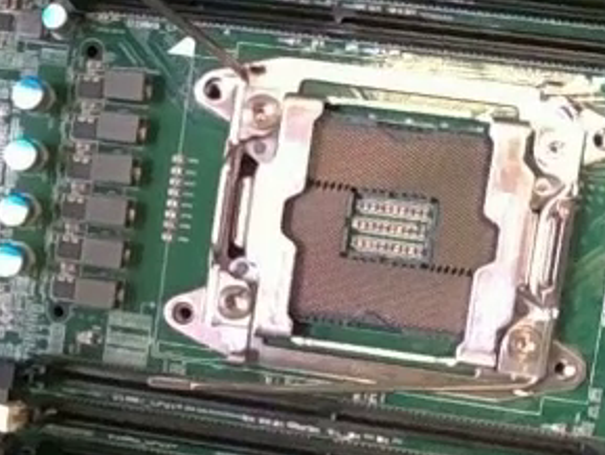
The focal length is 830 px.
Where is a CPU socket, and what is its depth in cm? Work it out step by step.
Position in the image: (398, 202)
Endpoints: (217, 205), (566, 253)
Size in the image = √((566 - 217)² + (253 - 205)²) = 352 px
Real size ≈ 8.3 cm
Depth = focal length · real size / size in the image = 830 · 8.3 / 352 = 19.6 cm
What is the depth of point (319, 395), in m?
0.206
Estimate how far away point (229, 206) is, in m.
0.201
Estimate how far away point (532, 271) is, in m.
0.196
